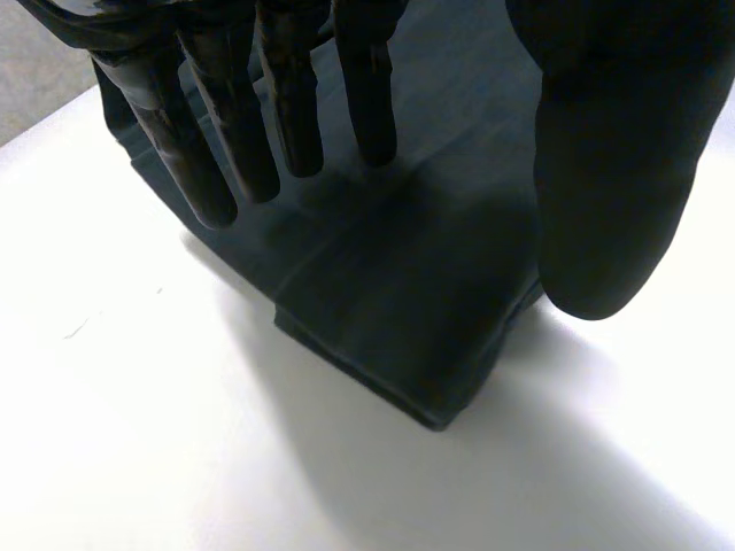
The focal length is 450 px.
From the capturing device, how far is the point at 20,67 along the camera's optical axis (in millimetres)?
607

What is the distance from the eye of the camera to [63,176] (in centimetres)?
42.1

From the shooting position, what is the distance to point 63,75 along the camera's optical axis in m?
0.636

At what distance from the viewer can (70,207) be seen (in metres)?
0.361

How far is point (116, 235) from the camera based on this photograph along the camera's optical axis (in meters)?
0.295

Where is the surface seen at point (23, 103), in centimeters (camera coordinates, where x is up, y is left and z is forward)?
(24.7, 48.4, 62.7)

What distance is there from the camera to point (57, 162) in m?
0.456

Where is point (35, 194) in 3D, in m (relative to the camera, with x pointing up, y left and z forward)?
(0.078, 0.308, 0.413)

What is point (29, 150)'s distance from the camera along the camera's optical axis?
567mm

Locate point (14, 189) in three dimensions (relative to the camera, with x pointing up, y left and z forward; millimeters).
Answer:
(88, 350, 441)

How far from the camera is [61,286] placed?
28.1cm

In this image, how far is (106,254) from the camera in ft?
0.935
